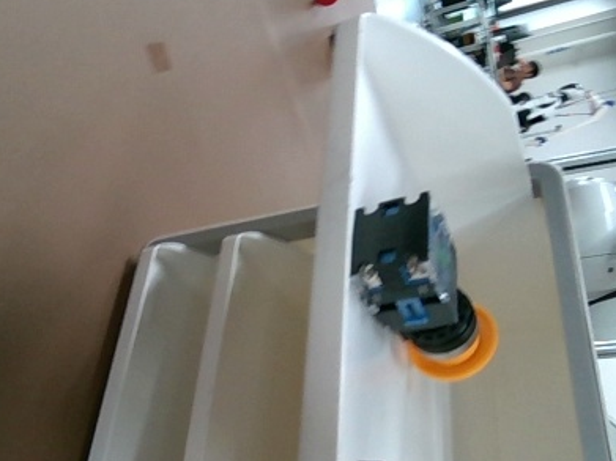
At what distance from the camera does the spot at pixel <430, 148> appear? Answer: approx. 12.9 in
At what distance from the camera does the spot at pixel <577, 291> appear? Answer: approx. 11.9 in
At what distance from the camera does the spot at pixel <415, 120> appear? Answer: approx. 12.4 in
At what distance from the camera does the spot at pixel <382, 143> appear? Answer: approx. 11.7 in
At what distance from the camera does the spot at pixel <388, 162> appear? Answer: approx. 11.9 in
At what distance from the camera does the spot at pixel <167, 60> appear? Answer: approx. 20.7 in
